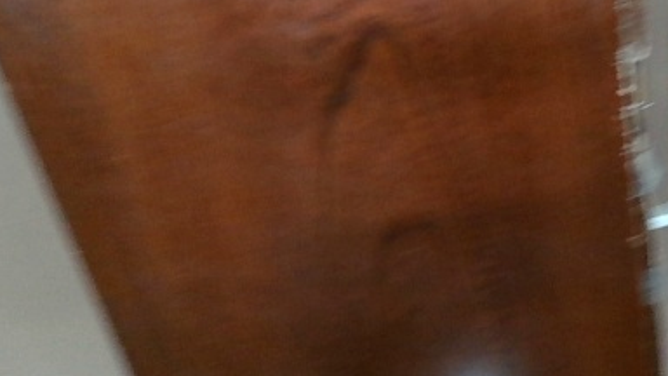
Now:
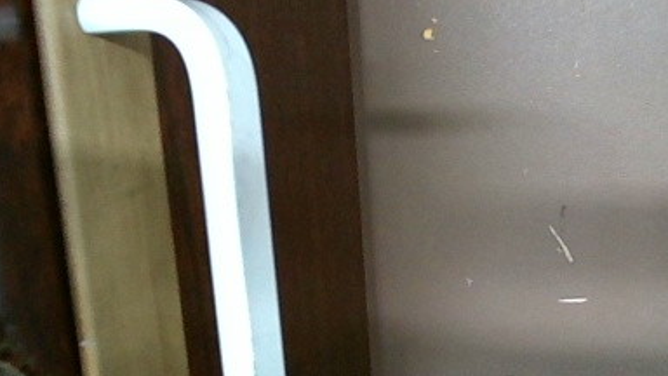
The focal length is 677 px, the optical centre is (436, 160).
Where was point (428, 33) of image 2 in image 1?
out of view
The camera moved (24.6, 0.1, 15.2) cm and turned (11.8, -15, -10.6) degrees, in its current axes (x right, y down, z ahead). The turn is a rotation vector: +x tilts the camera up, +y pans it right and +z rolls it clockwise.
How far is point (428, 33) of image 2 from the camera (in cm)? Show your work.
Same point in image 1: out of view, so can't triangulate
Depth by eye ~ 27.5 cm
